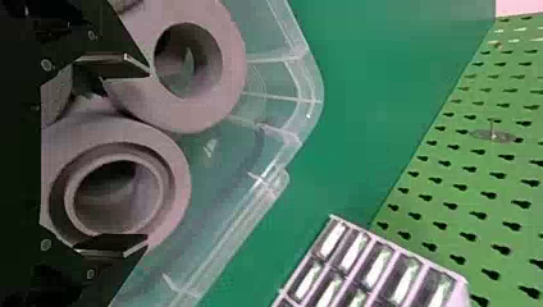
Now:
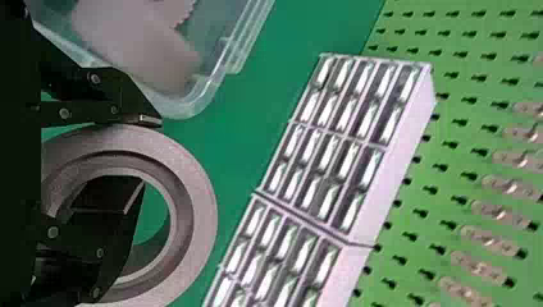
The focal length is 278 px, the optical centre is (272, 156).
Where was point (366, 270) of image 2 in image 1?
out of view
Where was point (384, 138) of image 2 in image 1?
out of view
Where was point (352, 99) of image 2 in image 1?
[360, 294]
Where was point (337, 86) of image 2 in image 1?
[343, 267]
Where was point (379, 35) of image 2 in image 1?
[402, 194]
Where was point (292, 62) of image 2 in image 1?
[295, 224]
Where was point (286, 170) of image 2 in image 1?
out of view
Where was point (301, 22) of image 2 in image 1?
[312, 183]
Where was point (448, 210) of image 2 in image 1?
out of view
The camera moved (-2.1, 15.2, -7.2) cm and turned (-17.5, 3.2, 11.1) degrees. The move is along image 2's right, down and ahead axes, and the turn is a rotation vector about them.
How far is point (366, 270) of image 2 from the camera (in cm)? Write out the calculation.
Same point in image 1: out of view, so can't triangulate
Depth by eye ≈ 57.2 cm
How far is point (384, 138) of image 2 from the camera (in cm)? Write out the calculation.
Same point in image 1: out of view, so can't triangulate
Depth by eye ≈ 46.6 cm
